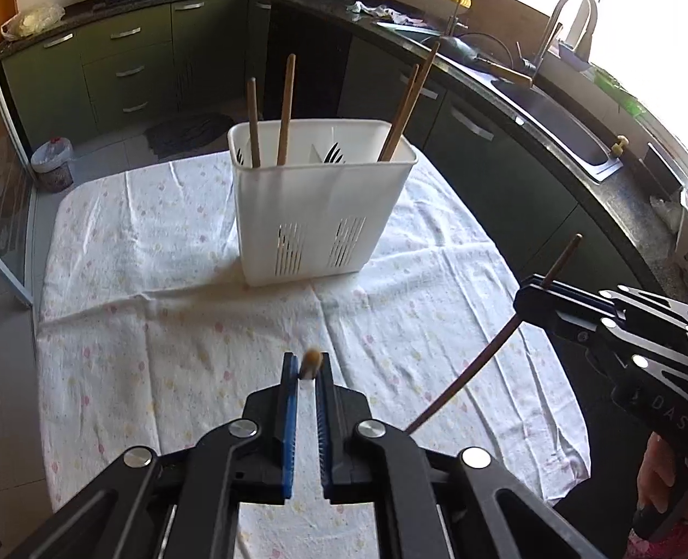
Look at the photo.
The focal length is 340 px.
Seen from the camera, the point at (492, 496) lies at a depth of 0.052 m.
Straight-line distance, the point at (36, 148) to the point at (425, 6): 2.039 m.
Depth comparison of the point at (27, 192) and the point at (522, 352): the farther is the point at (27, 192).
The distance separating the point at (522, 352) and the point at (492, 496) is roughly 0.369 m.
